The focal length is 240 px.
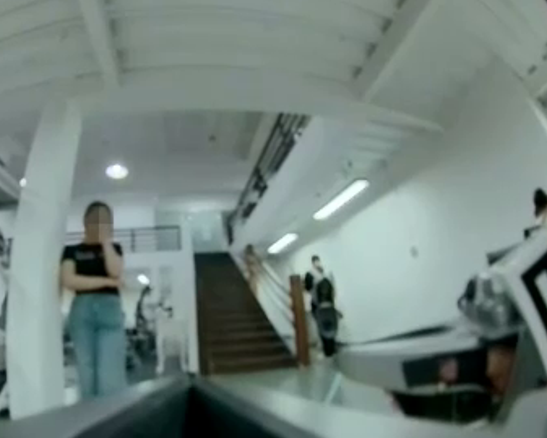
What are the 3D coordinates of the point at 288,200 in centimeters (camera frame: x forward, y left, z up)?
(423.5, -24.5, 30.9)

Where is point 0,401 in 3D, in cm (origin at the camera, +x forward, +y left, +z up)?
(48.0, 124.8, -88.1)

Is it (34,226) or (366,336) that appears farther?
(366,336)

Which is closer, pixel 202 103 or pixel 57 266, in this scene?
pixel 57 266

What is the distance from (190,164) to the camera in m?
7.237

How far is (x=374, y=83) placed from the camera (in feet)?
6.517

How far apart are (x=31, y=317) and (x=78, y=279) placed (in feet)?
1.066

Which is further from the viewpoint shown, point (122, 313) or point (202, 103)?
point (202, 103)

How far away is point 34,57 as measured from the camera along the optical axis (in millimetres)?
1074

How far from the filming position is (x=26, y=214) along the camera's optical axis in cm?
89.2

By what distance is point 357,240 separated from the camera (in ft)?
14.709

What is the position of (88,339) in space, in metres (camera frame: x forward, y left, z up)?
(0.910, 0.919, -0.621)

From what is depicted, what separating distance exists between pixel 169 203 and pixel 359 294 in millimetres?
5747

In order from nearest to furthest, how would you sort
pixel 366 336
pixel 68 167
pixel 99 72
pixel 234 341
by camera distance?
1. pixel 68 167
2. pixel 99 72
3. pixel 234 341
4. pixel 366 336

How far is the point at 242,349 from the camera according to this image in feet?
10.806

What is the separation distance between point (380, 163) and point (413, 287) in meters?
1.769

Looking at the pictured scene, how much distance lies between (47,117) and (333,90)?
7.309 ft

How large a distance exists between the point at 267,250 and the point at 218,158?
342.4 cm

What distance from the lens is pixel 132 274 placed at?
5970 mm

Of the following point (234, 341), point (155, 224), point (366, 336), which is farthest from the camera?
point (155, 224)

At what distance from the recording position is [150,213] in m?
6.718

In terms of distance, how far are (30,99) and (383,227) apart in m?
4.501

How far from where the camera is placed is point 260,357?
325.4cm
